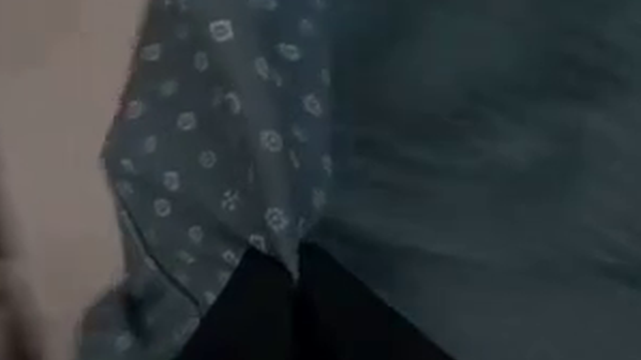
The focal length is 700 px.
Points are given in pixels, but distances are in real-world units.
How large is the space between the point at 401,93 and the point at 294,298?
0.489 ft

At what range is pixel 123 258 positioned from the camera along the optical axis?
264 mm

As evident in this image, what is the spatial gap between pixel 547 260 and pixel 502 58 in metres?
0.064

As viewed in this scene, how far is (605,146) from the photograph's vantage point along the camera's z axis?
0.717ft

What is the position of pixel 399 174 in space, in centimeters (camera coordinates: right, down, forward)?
(2.5, -0.2, 23.2)

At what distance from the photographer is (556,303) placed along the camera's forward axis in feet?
0.757

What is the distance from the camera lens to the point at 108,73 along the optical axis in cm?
24.8

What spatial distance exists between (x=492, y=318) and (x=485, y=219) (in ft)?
0.107

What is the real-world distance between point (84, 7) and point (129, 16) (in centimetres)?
1.9

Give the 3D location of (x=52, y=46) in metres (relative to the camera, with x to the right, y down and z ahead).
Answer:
(-0.102, -0.051, 0.251)

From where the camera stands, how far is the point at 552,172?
0.731ft

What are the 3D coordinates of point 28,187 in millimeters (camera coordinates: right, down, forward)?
(-118, 3, 268)

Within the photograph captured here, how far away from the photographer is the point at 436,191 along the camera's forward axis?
231 mm

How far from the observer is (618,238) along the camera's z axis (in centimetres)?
22.2

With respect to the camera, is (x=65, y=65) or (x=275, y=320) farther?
(x=65, y=65)

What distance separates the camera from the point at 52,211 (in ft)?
0.881

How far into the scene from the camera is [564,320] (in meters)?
0.231

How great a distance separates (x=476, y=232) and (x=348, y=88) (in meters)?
0.061

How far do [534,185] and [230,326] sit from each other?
169 millimetres

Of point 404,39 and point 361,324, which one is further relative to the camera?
point 404,39

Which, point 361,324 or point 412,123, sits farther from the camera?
point 412,123
